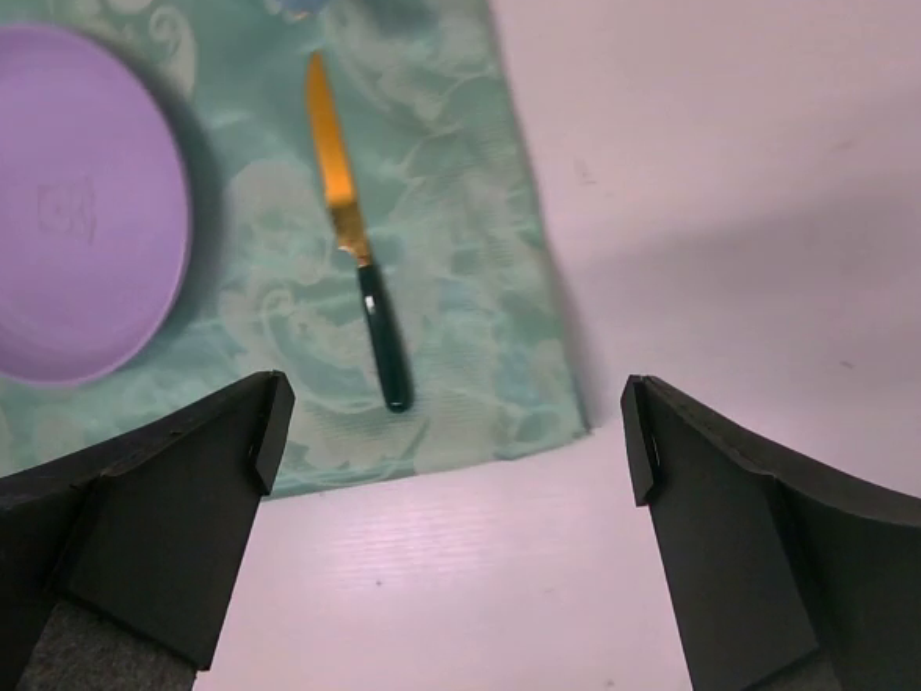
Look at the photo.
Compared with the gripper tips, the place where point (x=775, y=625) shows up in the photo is lower.
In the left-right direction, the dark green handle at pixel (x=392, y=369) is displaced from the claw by 4 cm to the left.
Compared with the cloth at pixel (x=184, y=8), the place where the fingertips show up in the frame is lower.
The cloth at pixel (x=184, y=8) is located 30 cm from the end effector's fingertips.
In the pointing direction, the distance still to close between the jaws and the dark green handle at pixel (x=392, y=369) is 11 cm.
